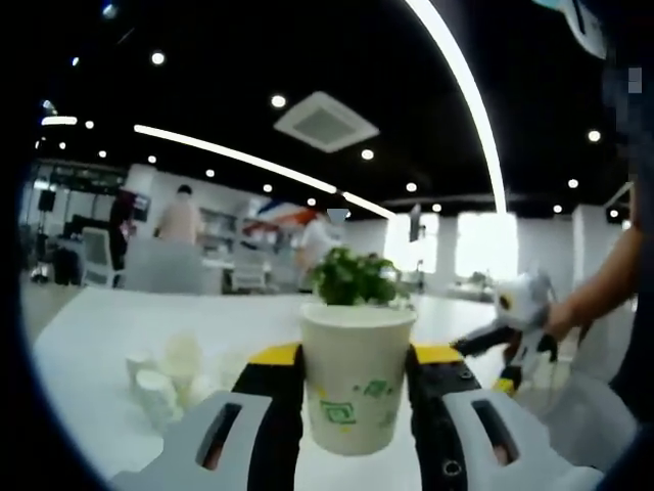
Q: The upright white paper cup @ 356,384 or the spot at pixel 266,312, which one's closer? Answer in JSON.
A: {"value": "upright white paper cup @ 356,384"}
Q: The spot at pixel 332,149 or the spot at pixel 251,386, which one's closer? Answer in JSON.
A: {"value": "spot at pixel 251,386"}
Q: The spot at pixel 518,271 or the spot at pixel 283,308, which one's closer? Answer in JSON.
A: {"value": "spot at pixel 283,308"}
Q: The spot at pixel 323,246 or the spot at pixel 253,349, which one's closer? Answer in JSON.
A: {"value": "spot at pixel 253,349"}
